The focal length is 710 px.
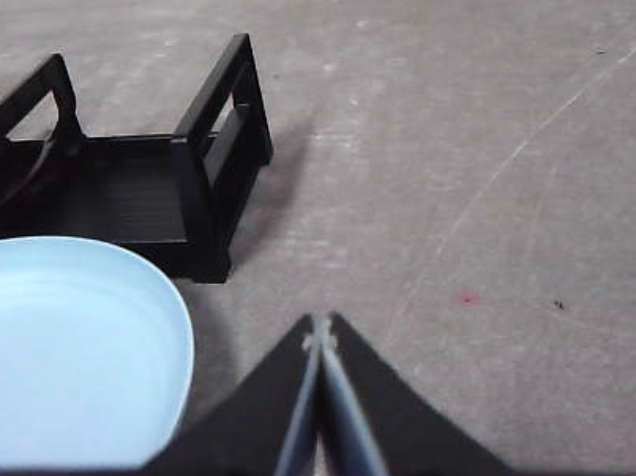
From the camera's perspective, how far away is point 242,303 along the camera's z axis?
324mm

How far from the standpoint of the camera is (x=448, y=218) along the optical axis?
1.147ft

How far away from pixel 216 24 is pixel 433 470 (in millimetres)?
586

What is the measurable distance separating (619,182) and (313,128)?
0.598ft

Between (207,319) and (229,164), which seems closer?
(207,319)

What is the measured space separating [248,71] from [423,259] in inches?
5.70

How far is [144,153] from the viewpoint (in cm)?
42.3

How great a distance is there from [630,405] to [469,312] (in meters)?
0.070

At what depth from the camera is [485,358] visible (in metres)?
0.276

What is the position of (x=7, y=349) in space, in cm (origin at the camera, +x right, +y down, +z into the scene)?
(-13.8, 4.9, 32.1)

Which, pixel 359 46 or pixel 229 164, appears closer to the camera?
pixel 229 164

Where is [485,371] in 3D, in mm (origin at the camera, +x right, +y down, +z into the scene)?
(63, 50, 272)

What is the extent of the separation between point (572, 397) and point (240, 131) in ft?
0.697

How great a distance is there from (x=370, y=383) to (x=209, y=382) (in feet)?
0.653

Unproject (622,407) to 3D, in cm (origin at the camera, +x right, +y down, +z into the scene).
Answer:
(10.5, 5.8, 25.1)

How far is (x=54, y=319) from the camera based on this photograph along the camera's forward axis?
33.3cm

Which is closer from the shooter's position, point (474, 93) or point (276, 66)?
point (474, 93)

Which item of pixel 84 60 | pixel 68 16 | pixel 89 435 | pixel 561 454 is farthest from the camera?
pixel 68 16

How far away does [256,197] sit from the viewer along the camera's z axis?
39.0 centimetres

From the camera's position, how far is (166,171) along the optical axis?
414 mm

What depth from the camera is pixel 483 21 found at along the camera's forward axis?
1.772 ft

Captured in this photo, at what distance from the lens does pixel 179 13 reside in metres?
0.652

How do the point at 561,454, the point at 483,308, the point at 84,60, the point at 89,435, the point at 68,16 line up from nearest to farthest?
the point at 561,454 → the point at 89,435 → the point at 483,308 → the point at 84,60 → the point at 68,16
